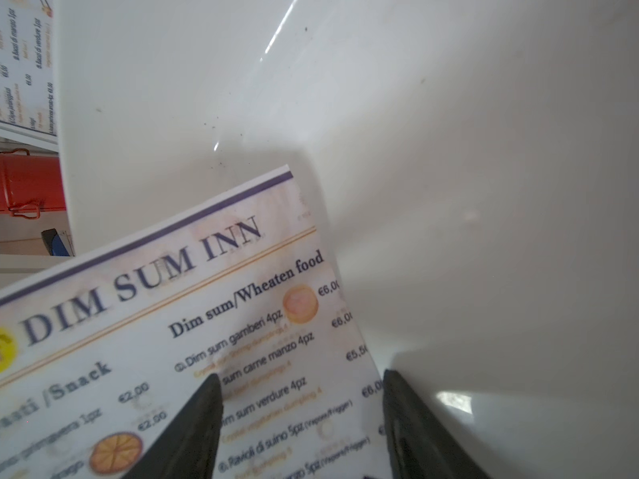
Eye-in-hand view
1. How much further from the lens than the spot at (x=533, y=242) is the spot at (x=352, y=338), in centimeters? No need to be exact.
4
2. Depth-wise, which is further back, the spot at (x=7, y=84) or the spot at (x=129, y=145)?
spot at (x=7, y=84)
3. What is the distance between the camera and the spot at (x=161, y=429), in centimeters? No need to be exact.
10
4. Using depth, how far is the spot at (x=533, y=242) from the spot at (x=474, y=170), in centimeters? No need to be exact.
2
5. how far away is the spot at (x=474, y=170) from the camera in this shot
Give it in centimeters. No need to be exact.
7
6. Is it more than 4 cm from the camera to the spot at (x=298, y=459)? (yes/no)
yes
